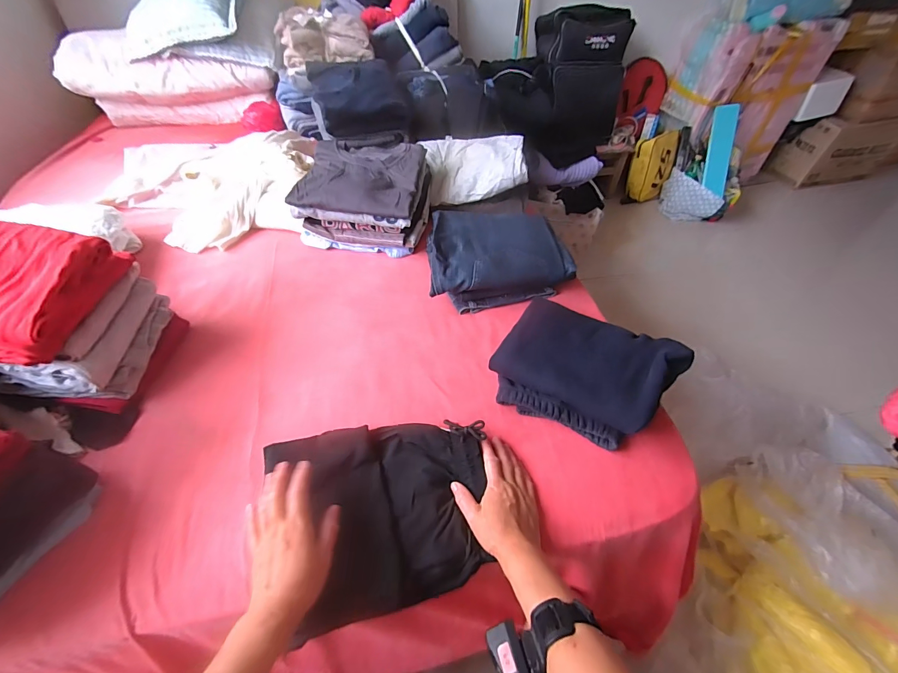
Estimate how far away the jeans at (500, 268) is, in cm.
79.4
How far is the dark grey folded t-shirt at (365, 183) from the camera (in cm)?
84.1
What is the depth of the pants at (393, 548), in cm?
49.8
